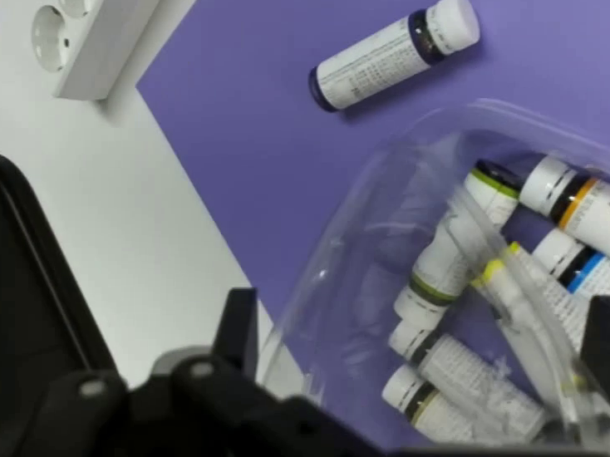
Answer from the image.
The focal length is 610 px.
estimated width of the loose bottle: 2.5 cm
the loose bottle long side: 8.2 cm
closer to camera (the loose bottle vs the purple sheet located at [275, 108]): The loose bottle
